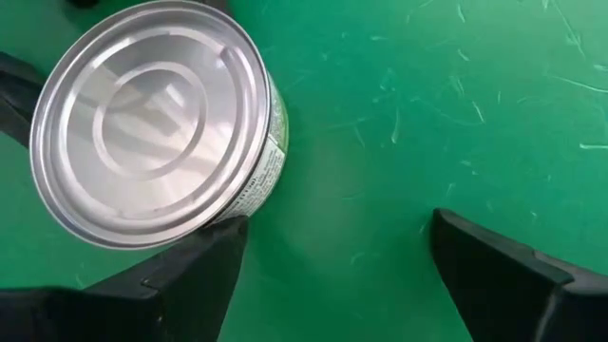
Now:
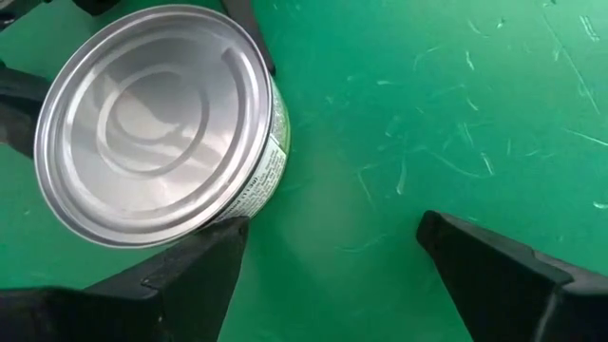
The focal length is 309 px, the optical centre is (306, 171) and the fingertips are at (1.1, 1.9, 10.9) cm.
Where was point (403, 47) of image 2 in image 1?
[396, 3]
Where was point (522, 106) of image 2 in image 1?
[512, 55]
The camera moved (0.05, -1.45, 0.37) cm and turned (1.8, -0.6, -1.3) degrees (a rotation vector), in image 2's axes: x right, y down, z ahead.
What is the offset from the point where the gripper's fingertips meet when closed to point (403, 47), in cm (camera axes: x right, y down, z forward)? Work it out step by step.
Match in image 1: (396, 3)
Lens distortion: small
Corrected for the turn = (396, 3) rotated by (-1.8, 0.6, 1.3) degrees = (402, 17)
Shift in y = 17 − 47 = -30 px
Pixels from centre = 17 − 171 = -154 px
Depth = (focal length × move down − pixels from centre × move ahead) / shift = (309 × (-1.45) − (-154) × 0.37) / (-30) = (-448.05 − (-56.98)) / (-30) = -391.07 / (-30) = 13.0 cm
Right of the camera = (x − centre x) × depth / focal length = (403 − 306) × 13.0 / 309 = 4.1 cm
Down from the camera = (y − centre y) × depth / focal length = (47 − 171) × 13.0 / 309 = -5.2 cm
From the fingertips = (right, down, depth) − fingertips = (4.1, -5.2, 13.0) − (1.1, 1.9, 10.9) = (3.0, -7.1, 2.1) cm
Between the fingers? no
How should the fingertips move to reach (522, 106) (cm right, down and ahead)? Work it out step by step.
Match in image 1: (512, 55)
Lens distortion: small
Corrected for the turn = (512, 55) rotated by (-1.8, 0.6, 1.3) degrees = (517, 70)
Shift in y = 70 − 106 = -36 px
Pixels from centre = 70 − 171 = -101 px
Depth = (focal length × move down − pixels from centre × move ahead) / shift = (309 × (-1.45) − (-101) × 0.37) / (-36) = (-448.05 − (-37.37)) / (-36) = -410.68 / (-36) = 11.4 cm
Right of the camera = (x − centre x) × depth / focal length = (522 − 306) × 11.4 / 309 = 8.0 cm
Down from the camera = (y − centre y) × depth / focal length = (106 − 171) × 11.4 / 309 = -2.4 cm
From the fingertips = (right, down, depth) − fingertips = (8.0, -2.4, 11.4) − (1.1, 1.9, 10.9) = (6.9, -4.3, 0.5) cm
Between the fingers? no
